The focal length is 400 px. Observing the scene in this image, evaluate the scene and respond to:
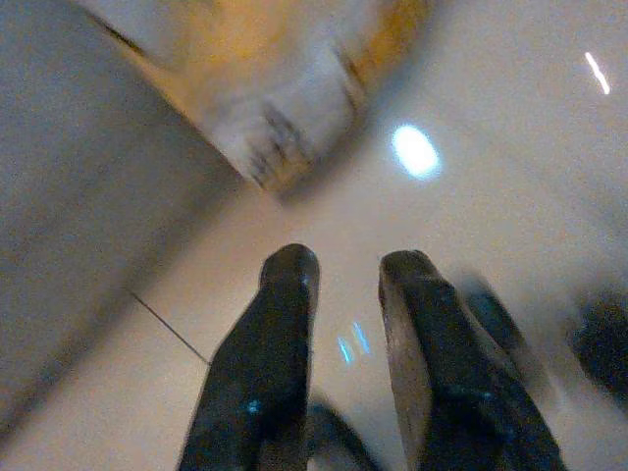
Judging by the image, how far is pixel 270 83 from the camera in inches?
14.96

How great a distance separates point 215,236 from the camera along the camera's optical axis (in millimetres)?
846

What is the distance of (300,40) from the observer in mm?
375

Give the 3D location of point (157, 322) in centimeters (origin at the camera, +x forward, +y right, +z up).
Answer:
(81.5, -32.6, -17.1)

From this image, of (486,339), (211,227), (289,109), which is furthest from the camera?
(211,227)

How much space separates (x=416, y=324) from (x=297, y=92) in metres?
0.378

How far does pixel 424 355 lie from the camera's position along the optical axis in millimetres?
65

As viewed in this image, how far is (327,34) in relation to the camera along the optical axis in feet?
1.296

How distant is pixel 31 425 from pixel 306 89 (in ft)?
2.958

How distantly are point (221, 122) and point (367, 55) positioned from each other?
0.622 ft

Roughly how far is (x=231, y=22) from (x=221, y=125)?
97 mm

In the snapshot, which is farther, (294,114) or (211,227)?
(211,227)

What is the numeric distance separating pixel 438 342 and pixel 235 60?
340 millimetres

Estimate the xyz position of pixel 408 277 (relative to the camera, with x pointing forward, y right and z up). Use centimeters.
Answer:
(8.2, 1.9, -0.8)

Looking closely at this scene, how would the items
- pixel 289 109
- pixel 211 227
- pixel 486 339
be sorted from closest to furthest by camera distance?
1. pixel 486 339
2. pixel 289 109
3. pixel 211 227

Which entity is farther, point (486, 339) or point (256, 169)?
point (256, 169)

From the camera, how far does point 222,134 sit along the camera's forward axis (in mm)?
402

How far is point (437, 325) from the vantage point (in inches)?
2.64

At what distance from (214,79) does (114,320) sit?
0.656 metres

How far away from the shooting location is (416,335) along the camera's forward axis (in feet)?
0.224

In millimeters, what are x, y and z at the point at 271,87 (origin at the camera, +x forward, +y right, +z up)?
(384, -45, 144)

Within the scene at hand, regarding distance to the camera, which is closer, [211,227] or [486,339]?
[486,339]

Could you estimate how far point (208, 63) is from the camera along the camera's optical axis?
13.26 inches
